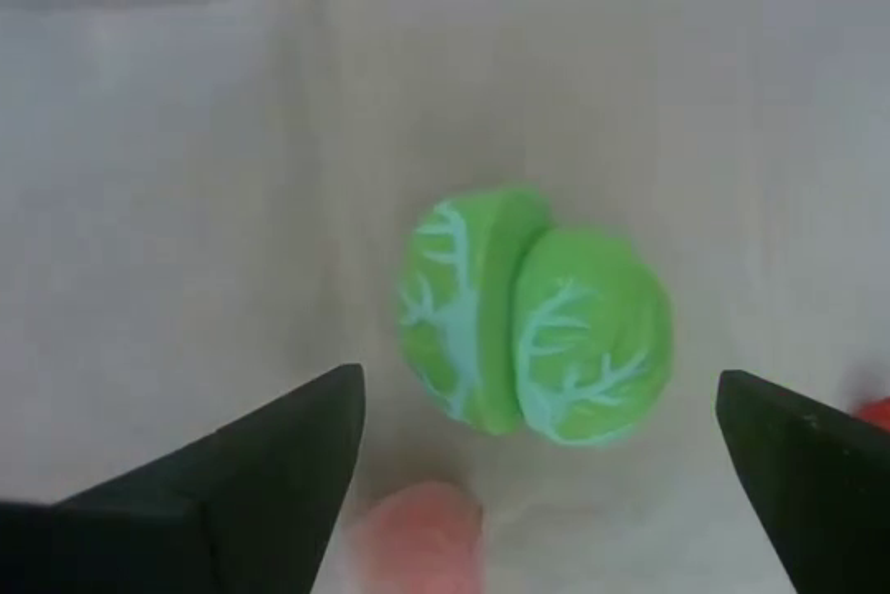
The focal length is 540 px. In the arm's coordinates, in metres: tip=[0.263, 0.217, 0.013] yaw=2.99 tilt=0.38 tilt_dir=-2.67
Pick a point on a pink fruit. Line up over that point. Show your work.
Pink fruit: pixel (417, 535)
Where the gripper would land: (550, 388)
Gap right in the picture ≈ -0.028 m
Gap up in the picture ≈ -0.029 m
Picture right, in the arm's axes = (cos(yaw), sin(yaw)) = (cos(2.99), sin(2.99)) = (-0.989, 0.151)
Picture up, in the arm's axes = (-sin(yaw), cos(yaw)) = (-0.151, -0.989)
Move = gap right × picture right + gap up × picture up = -0.028 × (-0.989, 0.151) + (-0.029) × (-0.151, -0.989) = (0.032, 0.024) m
New position = tip + move = (0.263, 0.217) + (0.032, 0.024) = (0.295, 0.241) m
Distance to move = √(0.032² + 0.024²) = 0.040 m
Already lined up (within 0.02 m)? 0.040 ≥ 0.02, so no
